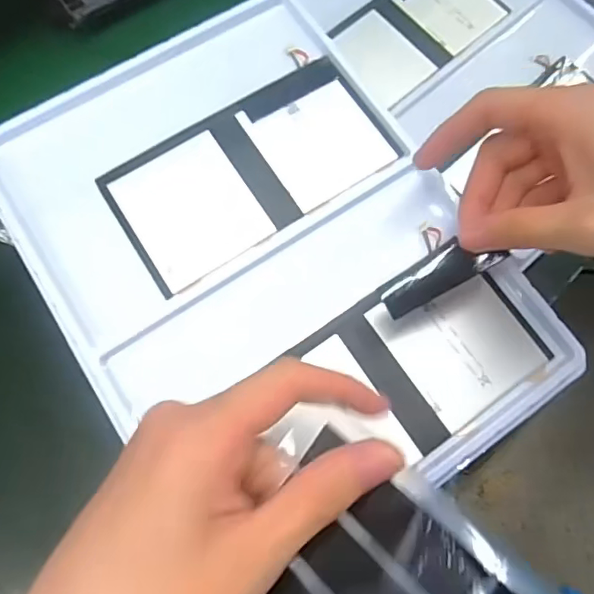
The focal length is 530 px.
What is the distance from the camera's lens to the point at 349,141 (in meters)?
0.34

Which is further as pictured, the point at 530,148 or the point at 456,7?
the point at 456,7

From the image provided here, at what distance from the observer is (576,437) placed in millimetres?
1089

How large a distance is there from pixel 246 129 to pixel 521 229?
0.19 metres

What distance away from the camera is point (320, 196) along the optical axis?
33.3 centimetres

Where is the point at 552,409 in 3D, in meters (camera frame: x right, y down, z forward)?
(0.532, 0.233, 1.096)

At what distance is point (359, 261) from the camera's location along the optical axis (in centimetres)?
33.1

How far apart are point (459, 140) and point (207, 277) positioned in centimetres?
16.2

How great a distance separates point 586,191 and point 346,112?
0.562 ft

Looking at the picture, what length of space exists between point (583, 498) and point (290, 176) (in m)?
1.07

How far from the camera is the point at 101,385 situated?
0.981 ft

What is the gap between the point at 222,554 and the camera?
0.552 ft

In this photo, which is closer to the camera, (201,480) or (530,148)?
(201,480)

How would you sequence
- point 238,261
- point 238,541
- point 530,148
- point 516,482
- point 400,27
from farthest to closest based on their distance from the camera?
point 516,482 → point 400,27 → point 238,261 → point 530,148 → point 238,541

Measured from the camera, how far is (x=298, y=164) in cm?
33.9

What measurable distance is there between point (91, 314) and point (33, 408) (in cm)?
12.6

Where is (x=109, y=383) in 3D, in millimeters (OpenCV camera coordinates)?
(-103, 47, 300)

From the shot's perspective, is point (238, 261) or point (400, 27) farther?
point (400, 27)

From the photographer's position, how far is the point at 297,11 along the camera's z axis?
0.36 meters

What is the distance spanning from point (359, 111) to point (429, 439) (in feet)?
0.70

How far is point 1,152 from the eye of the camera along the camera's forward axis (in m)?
0.33

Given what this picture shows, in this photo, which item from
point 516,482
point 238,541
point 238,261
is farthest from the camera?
point 516,482

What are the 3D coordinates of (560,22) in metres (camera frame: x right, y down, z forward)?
(0.241, -0.252, 0.468)
